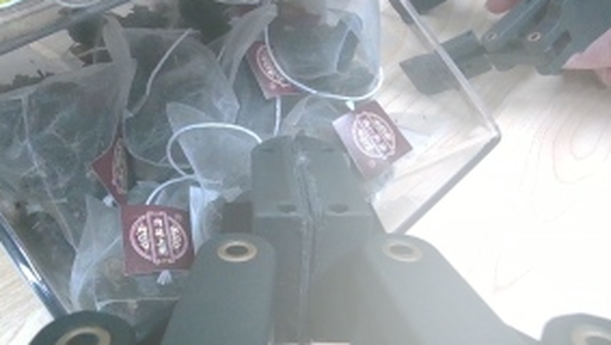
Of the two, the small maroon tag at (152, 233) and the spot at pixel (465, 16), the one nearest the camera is the small maroon tag at (152, 233).
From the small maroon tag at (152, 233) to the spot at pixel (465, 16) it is 29cm.
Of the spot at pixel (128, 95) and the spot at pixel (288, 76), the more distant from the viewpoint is the spot at pixel (288, 76).
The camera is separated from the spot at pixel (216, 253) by 7cm.
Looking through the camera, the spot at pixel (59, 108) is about 11cm away.
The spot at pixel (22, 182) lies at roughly 11cm from the camera.
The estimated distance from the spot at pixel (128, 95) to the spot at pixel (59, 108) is 2cm.
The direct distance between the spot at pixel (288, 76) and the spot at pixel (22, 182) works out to 8cm.
